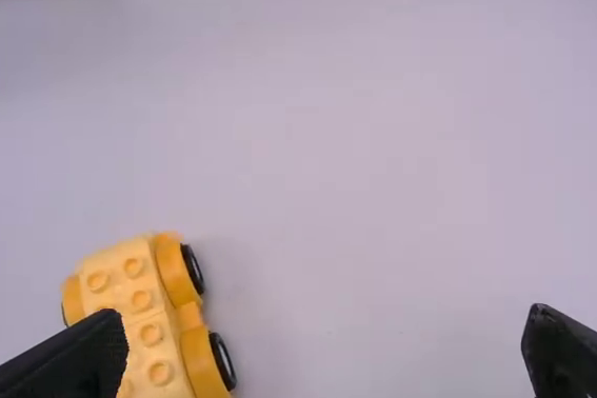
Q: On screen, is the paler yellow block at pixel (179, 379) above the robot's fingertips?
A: no
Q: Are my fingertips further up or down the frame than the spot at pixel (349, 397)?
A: up
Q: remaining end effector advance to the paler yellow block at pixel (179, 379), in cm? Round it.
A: approx. 4 centimeters
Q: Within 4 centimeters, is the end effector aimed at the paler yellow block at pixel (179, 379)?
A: no
